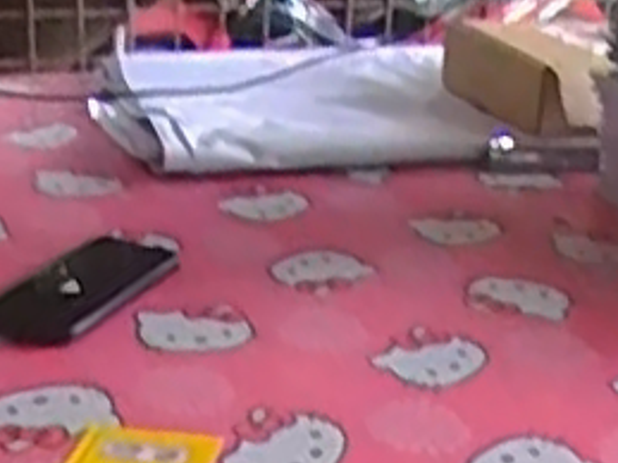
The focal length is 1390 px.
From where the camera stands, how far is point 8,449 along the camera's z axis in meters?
0.815

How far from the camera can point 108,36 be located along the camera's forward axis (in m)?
1.670

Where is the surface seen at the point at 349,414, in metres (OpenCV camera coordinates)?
(0.025, 0.114, 0.863)

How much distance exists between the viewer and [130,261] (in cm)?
106.2

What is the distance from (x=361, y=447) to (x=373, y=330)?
160mm

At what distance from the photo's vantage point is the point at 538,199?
124.6cm

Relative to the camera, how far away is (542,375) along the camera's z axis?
92.9 cm

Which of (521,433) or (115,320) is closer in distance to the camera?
(521,433)

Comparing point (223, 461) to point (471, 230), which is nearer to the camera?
point (223, 461)

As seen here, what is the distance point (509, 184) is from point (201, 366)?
0.466 meters

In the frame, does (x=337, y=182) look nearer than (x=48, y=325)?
No

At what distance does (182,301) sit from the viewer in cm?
100.2

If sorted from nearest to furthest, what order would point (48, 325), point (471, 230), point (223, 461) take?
point (223, 461), point (48, 325), point (471, 230)

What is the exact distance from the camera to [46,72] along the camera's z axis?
1.622 metres

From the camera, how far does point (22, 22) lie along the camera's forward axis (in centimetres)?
159.8

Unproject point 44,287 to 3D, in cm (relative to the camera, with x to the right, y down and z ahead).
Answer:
(-18.1, 3.9, 97.3)

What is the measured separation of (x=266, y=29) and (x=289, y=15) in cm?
3.7

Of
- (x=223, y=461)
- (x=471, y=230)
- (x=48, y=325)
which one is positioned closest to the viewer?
(x=223, y=461)

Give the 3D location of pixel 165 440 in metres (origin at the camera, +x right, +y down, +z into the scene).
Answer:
(-0.083, 0.121, 0.812)

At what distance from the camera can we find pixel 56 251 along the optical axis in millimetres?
1085

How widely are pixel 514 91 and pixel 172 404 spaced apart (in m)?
0.748

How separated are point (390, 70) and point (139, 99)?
32.9 cm

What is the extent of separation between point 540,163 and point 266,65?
0.338 m
